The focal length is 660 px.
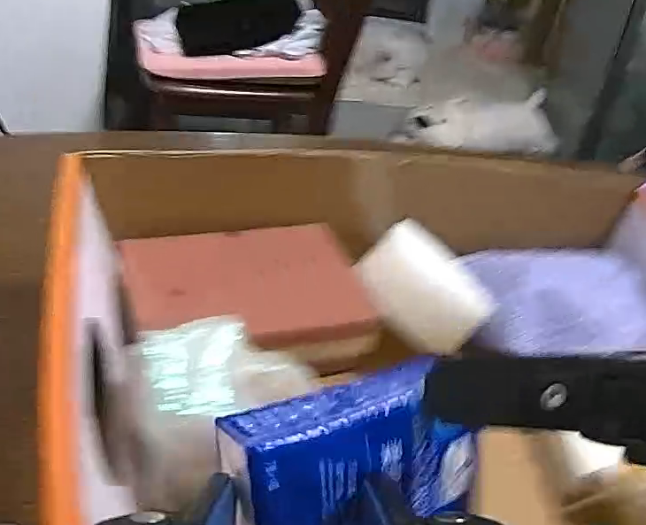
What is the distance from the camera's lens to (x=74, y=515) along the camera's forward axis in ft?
0.439

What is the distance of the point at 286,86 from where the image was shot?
141.7 centimetres

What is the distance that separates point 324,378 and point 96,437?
0.122 m

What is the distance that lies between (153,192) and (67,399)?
0.468 ft

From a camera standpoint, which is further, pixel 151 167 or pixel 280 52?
pixel 280 52

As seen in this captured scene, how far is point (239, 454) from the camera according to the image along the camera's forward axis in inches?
5.64

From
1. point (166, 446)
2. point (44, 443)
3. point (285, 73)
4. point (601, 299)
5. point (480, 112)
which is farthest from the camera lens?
point (480, 112)

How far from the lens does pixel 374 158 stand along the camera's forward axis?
0.315 metres

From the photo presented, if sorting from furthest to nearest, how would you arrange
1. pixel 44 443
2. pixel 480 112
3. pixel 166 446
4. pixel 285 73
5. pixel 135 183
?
pixel 480 112
pixel 285 73
pixel 135 183
pixel 166 446
pixel 44 443

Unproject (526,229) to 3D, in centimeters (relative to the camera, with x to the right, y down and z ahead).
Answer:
(11.3, -2.0, 35.9)

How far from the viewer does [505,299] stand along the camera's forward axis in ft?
0.986

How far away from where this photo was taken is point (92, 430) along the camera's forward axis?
0.563 feet

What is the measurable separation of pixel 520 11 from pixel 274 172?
11.736ft

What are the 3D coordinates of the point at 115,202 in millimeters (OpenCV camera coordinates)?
(-91, -28, 283)

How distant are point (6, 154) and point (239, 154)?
0.193 meters

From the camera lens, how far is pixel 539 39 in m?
3.408

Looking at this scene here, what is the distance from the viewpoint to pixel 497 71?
10.689 ft

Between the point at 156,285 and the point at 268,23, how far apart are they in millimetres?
1277

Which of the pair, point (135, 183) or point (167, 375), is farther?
point (135, 183)

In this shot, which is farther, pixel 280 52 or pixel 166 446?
pixel 280 52

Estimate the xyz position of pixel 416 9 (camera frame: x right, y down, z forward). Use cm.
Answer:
(50.9, -138.5, 341.7)

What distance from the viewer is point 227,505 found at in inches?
5.36

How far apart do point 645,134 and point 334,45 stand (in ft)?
5.237
